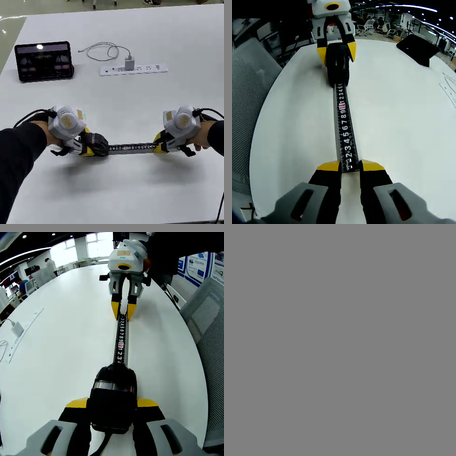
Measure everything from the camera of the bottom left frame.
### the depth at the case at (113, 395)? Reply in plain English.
It's about 8 cm away.

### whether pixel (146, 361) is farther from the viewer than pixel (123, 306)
No

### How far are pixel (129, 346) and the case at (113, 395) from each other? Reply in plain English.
Looks like 14 cm.

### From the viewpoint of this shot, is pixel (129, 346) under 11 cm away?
No

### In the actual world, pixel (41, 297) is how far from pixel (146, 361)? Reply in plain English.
roughly 72 cm

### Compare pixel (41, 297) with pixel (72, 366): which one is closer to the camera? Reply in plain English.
It's pixel (72, 366).

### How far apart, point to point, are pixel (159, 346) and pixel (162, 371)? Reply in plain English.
Estimated: 6 cm.

